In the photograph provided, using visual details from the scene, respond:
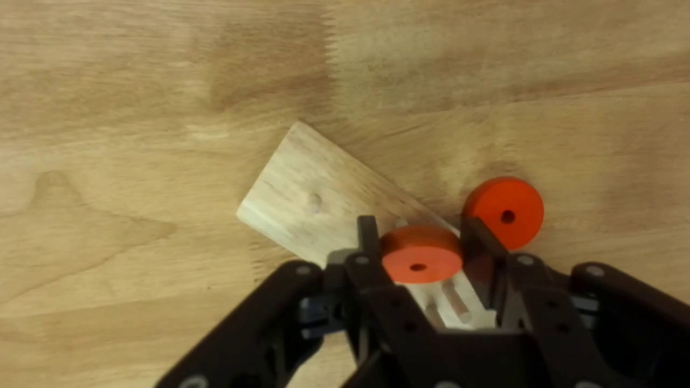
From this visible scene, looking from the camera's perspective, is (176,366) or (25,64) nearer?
(176,366)

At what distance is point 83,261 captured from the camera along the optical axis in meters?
0.195

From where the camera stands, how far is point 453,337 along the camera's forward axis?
94 millimetres

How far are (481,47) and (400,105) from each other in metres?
0.045

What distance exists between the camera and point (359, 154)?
7.49 inches

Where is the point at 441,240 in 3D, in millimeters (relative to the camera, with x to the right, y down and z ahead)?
(39, 18, 161)

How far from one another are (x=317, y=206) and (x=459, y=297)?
86 mm

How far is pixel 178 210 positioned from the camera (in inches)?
7.55

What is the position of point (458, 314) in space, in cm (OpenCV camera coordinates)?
(5.6, 5.9, 19.7)

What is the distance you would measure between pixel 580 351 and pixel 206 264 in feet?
0.551

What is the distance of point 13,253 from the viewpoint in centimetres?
19.2

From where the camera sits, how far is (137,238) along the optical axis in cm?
19.4

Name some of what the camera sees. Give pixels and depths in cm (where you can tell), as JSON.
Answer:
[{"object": "worktop", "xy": [135, 134], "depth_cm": 18.2}, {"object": "wooden stand", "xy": [345, 216], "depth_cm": 19.7}, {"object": "orange ring", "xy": [422, 254]}, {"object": "peg", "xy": [314, 202], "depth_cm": 19.4}]

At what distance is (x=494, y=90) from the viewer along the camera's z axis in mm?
187

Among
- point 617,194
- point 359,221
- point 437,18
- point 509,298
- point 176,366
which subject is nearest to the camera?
point 176,366

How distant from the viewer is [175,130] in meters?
0.183

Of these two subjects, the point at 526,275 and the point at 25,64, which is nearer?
the point at 526,275
